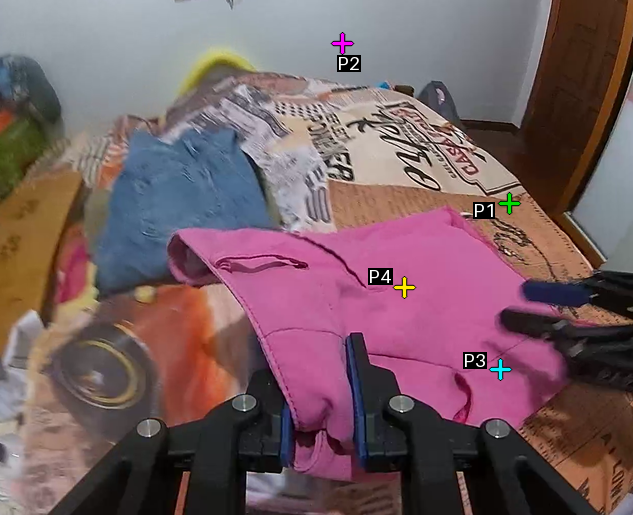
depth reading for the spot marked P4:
22 cm.
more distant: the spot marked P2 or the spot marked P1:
The spot marked P2.
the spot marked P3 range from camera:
19 cm.
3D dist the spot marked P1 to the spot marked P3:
39 cm.
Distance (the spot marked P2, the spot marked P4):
159 cm.
